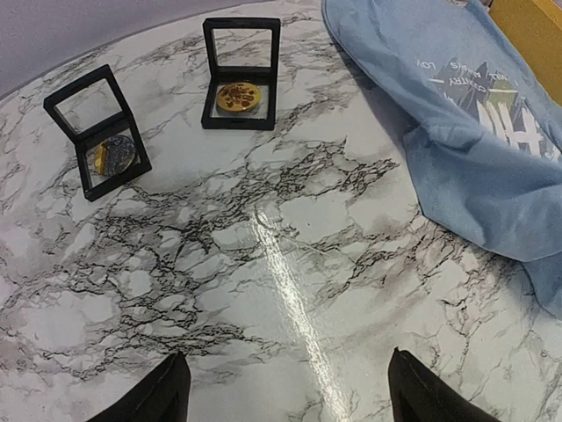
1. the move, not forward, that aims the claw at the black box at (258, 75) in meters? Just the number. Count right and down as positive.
[-0.031, -0.103]
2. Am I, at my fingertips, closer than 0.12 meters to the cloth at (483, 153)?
No.
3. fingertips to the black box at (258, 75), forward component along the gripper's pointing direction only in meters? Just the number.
0.257
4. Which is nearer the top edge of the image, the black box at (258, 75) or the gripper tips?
The black box at (258, 75).
